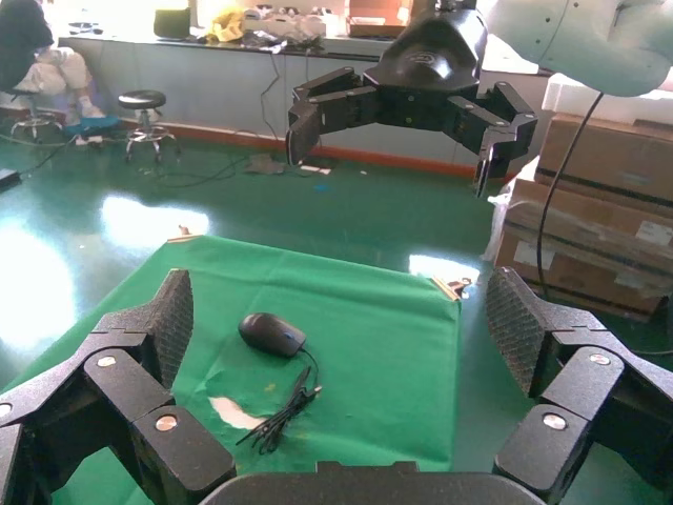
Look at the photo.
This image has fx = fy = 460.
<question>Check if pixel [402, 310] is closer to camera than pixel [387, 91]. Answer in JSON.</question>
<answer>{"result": false}</answer>
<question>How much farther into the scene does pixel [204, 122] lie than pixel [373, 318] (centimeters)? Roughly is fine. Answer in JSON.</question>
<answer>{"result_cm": 258}</answer>
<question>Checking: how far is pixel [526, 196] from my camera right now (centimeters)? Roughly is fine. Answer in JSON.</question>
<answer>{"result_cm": 179}</answer>
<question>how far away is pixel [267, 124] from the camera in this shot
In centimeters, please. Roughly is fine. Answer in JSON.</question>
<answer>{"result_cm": 328}</answer>
